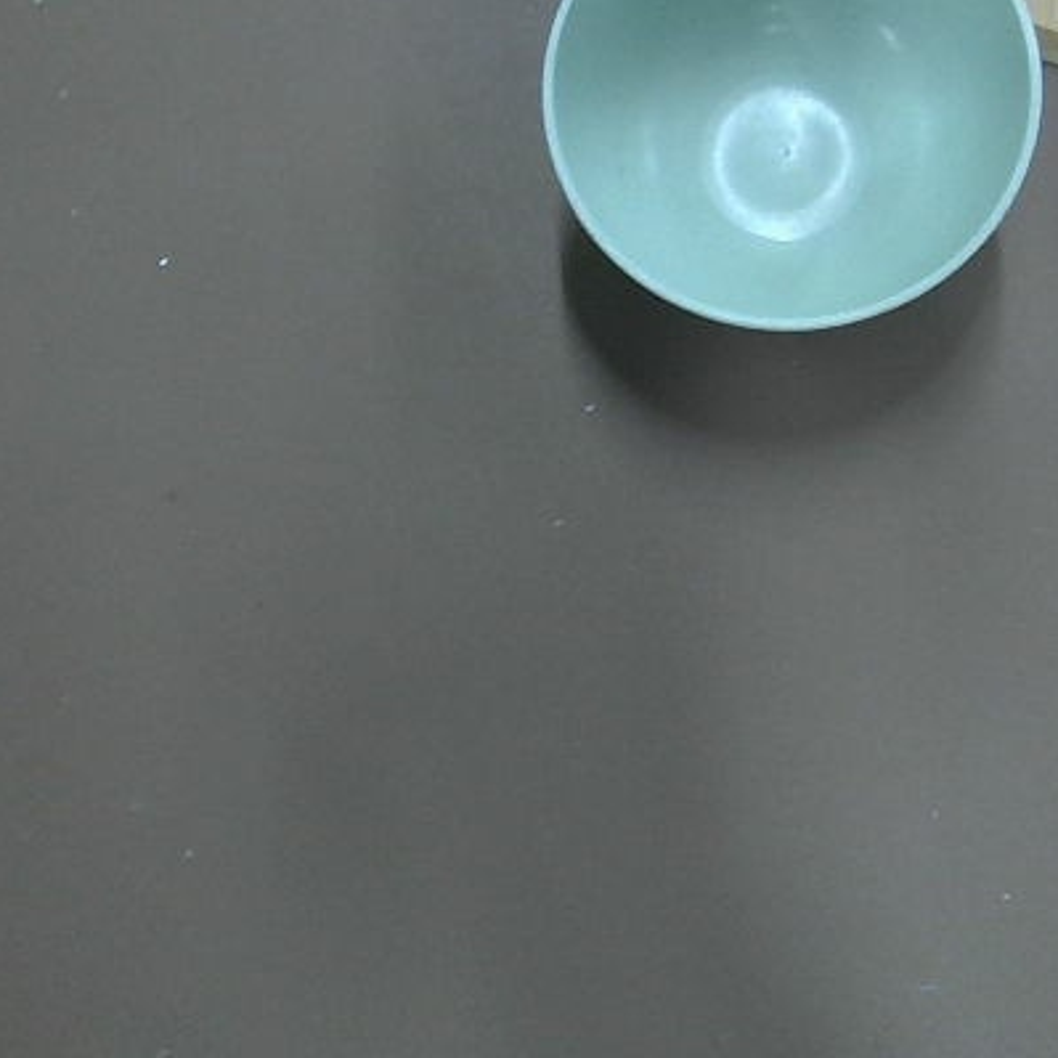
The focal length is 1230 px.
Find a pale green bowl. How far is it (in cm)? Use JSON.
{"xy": [794, 83], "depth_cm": 38.3}
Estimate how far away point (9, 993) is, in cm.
36.2
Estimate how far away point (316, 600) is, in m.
0.37
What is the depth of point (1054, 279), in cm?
37.7
